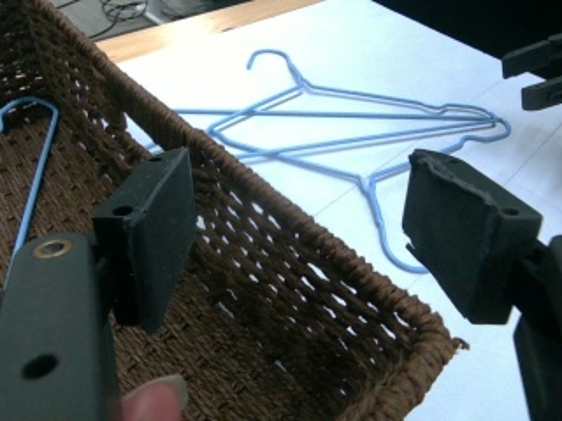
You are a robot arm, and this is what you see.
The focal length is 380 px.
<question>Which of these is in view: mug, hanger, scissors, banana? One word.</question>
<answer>Hanger</answer>
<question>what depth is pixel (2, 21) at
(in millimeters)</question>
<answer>approx. 296 mm</answer>
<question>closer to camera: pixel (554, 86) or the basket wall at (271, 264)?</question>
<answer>the basket wall at (271, 264)</answer>
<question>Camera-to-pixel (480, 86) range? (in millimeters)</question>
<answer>approx. 493 mm</answer>
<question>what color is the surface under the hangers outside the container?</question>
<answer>It's white.</answer>
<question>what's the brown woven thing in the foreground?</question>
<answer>It's a wicker-style basket.</answer>
